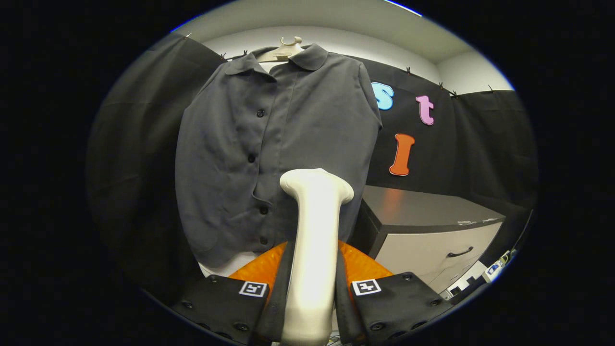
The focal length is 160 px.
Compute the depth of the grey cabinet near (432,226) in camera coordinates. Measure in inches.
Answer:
9.8 inches
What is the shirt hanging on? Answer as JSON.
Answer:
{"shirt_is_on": "hanger"}
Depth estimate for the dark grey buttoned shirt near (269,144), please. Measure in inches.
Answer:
10.4 inches
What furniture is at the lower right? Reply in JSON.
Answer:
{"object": "cabinet"}
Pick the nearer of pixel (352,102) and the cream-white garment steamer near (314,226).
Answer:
the cream-white garment steamer near (314,226)
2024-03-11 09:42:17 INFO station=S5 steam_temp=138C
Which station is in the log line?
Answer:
The station in the log line is S5.
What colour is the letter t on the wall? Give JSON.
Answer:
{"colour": "pink"}
